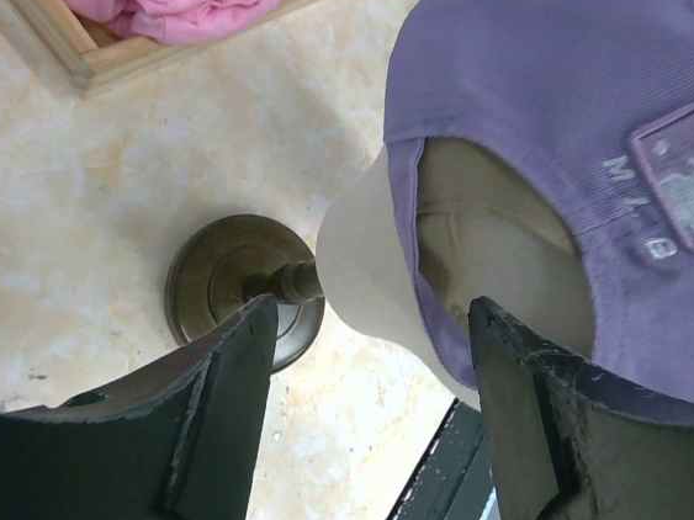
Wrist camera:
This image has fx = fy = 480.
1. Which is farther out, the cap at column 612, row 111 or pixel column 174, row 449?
cap at column 612, row 111
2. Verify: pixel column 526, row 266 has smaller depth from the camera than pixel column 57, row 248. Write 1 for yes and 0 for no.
1
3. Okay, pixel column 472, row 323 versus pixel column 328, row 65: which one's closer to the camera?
pixel column 472, row 323
